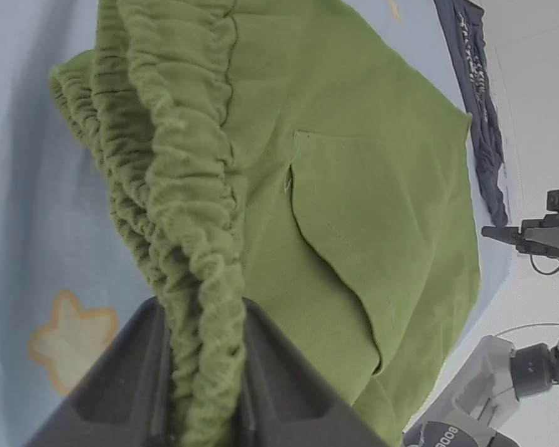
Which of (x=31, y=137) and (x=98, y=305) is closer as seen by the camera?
(x=31, y=137)

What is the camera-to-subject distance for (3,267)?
0.271 feet

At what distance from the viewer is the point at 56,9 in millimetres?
83

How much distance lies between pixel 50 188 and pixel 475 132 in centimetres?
64.7

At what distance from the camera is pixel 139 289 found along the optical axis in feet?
0.398

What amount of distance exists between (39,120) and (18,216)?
0.111ft

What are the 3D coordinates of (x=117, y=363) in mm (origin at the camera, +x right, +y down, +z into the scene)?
(-33, 32, 66)

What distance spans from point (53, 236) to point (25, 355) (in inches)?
1.69

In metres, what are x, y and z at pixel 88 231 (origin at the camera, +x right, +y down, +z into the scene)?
(-0.066, 0.006, 0.104)

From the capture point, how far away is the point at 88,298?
106 mm

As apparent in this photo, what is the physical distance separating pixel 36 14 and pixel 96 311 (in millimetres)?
113

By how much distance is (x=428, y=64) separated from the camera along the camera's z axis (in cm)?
40.5

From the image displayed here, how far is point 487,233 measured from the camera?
1.946 feet

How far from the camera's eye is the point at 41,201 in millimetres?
90

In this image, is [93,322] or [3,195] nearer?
[3,195]

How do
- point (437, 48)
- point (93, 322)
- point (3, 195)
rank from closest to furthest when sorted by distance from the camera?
1. point (3, 195)
2. point (93, 322)
3. point (437, 48)

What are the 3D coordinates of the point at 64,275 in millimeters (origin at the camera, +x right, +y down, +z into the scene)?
(-72, 22, 98)

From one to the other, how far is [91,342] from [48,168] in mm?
65

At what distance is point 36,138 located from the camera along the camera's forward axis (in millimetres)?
86

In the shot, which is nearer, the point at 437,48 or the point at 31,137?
the point at 31,137

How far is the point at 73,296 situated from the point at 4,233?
3.3cm

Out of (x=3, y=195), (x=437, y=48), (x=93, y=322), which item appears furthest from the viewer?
(x=437, y=48)

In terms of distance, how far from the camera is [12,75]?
0.076m
